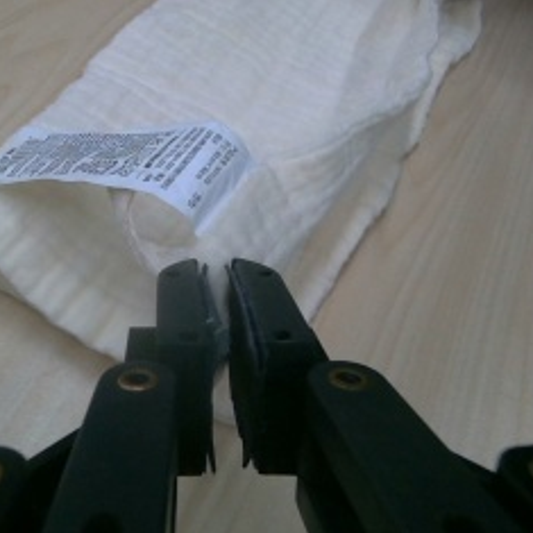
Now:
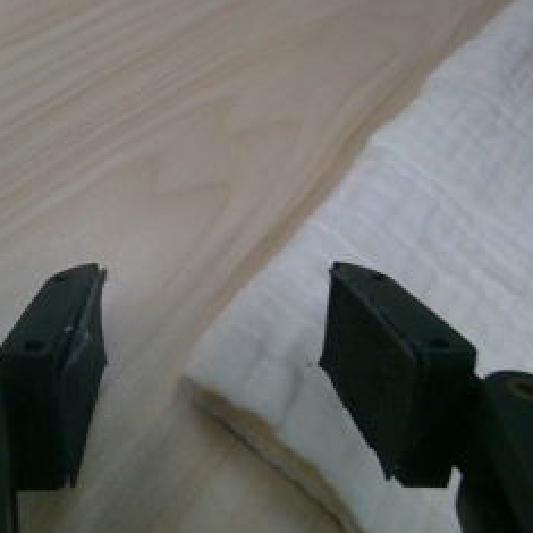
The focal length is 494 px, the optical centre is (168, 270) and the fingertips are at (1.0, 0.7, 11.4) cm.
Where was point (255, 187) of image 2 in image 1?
[30, 84]
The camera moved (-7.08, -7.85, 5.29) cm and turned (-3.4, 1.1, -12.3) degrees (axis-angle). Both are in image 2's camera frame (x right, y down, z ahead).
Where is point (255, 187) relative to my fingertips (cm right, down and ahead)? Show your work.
Same point in image 1: (30, 84)
Lens distortion: small
With the camera's turn undone = (30, 84) rotated by (3.4, -1.1, 12.3) degrees = (63, 22)
Disparity in x = 63 - 255 = -192 px
Pixels from centre = 63 - 168 = -105 px
Depth = (focal length * move right - pixels from centre * move ahead) / disparity = (494 * (-7.08) - (-105) * 5.29) / (-192) = (-3497.52 - (-555.45)) / (-192) = -2942.07 / (-192) = 15.3 cm
Right of the camera = (x - centre x) * depth / focal length = (255 - 168) * 15.3 / 494 = 2.7 cm
Down from the camera = (y - centre y) * depth / focal length = (187 - 270) * 15.3 / 494 = -2.6 cm
From the fingertips = (right, down, depth) - fingertips = (2.7, -2.6, 15.3) - (1.0, 0.7, 11.4) = (1.7, -3.3, 3.9) cm
Would closing now pinch that exact spot? no
